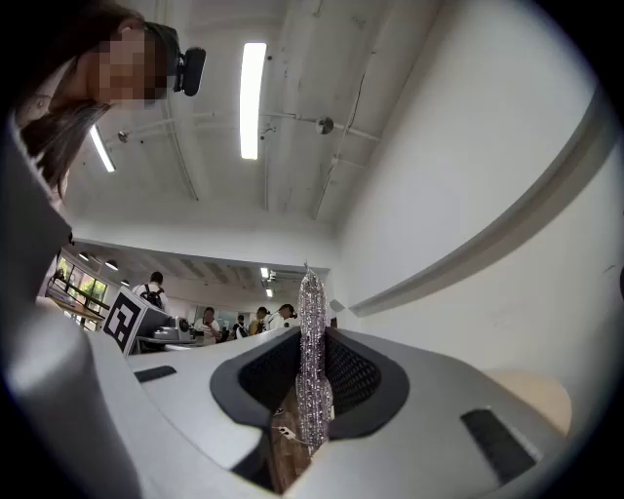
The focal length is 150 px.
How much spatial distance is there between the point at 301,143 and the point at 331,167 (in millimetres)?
521

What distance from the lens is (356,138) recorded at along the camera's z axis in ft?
5.188

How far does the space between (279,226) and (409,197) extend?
2123mm

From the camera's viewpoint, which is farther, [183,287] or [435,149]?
[183,287]

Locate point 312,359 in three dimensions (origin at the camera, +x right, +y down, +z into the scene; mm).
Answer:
(0, 77, 89)

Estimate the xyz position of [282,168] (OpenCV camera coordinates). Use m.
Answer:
(-0.477, -1.261, 2.087)

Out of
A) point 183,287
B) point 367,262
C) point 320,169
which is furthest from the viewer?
point 183,287

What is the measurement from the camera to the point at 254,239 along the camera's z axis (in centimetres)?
236.9

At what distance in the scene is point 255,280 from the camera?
208.71 inches

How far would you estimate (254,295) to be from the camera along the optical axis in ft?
17.943

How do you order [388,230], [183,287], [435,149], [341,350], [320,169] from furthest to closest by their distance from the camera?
[183,287] > [320,169] > [388,230] > [435,149] > [341,350]

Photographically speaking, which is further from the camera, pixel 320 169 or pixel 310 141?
pixel 320 169

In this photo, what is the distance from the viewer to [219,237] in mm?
2233

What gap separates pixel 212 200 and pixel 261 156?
1495mm

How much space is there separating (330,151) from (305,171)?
48.8 centimetres

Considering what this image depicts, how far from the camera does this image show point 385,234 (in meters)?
1.382

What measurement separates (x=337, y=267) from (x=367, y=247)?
844 mm

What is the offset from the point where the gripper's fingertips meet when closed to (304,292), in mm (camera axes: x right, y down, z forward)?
(1, -20, 3)

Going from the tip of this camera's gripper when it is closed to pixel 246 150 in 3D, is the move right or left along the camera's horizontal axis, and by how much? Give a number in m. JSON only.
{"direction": "left", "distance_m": 0.771}

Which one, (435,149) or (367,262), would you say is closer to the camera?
(435,149)

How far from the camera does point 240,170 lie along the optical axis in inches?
83.73

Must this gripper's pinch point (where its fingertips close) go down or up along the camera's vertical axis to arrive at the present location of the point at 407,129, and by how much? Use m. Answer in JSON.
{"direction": "up", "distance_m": 1.208}

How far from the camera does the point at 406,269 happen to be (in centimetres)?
106.3

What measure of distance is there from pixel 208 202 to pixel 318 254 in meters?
2.457

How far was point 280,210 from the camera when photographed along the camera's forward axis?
111.75 inches

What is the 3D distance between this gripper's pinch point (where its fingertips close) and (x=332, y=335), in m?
0.027

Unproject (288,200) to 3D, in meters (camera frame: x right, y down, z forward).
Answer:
(-0.466, -0.920, 2.652)
